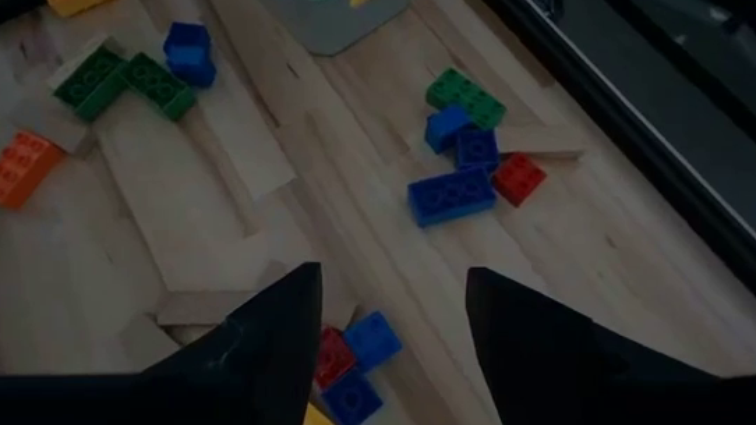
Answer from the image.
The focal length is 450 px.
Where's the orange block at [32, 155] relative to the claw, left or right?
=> left
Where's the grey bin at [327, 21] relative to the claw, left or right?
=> left
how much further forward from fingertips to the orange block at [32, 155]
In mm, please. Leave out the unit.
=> 274
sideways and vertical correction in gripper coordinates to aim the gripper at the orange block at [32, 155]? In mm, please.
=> left: 285 and down: 39
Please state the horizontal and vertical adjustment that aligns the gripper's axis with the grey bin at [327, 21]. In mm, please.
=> left: 36 and up: 66
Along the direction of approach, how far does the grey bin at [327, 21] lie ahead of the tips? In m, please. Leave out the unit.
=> 0.325
